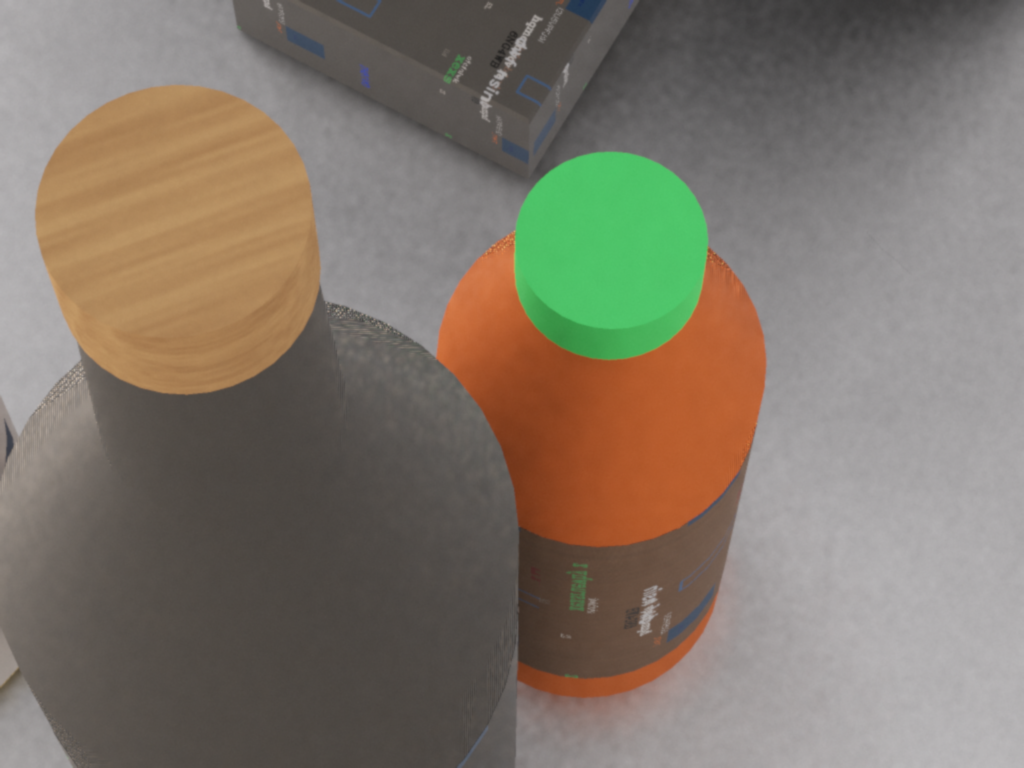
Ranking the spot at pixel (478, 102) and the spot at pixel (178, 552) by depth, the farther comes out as the spot at pixel (478, 102).
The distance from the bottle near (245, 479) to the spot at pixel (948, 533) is 292 mm.
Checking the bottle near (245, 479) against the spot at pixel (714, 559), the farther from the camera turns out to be the spot at pixel (714, 559).
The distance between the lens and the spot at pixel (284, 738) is 415 mm.
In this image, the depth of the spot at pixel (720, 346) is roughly 502 mm.
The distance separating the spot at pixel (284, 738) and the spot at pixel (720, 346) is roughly 121 mm.
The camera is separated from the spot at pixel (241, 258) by 328 mm.
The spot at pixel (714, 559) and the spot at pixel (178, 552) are 201 mm apart.
